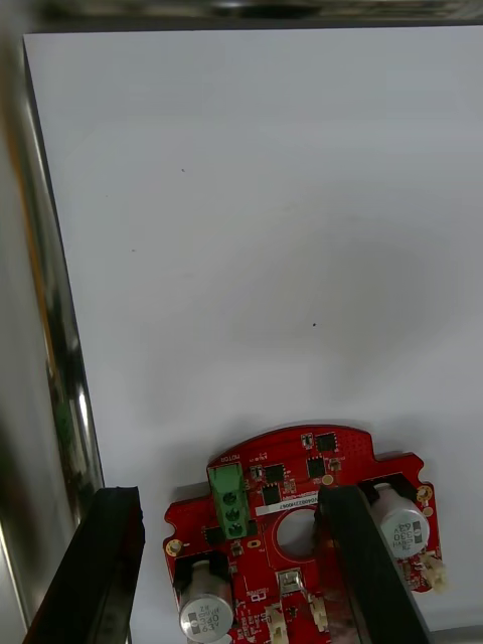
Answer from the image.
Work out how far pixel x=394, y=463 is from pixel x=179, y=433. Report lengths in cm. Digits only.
7.1
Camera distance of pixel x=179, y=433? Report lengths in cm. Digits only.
12.3
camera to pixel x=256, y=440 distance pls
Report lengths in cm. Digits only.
12.4
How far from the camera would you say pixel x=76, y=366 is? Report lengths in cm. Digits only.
11.3
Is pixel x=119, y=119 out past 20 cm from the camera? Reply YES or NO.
NO
